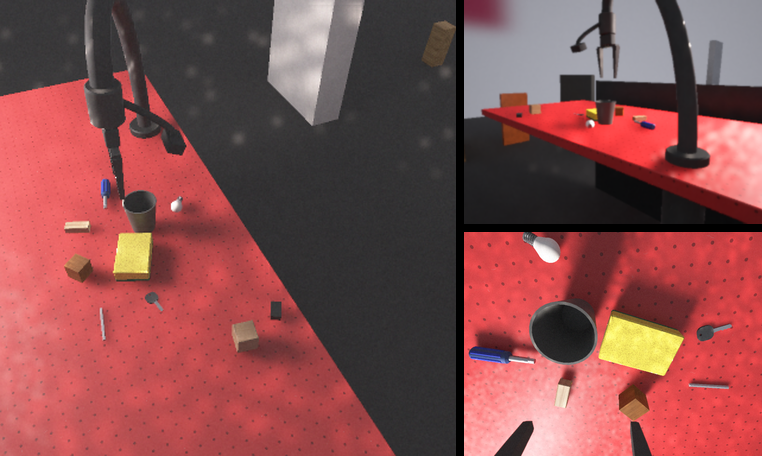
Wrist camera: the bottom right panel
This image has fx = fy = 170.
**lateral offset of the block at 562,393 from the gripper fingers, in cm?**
left: 6.7

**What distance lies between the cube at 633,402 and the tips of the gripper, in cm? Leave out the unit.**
17.4

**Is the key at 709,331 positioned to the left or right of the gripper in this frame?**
right

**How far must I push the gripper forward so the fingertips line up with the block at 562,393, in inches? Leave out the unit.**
6.0

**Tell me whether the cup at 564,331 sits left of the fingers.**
Yes.

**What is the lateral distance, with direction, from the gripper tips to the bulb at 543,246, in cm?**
left: 5.8

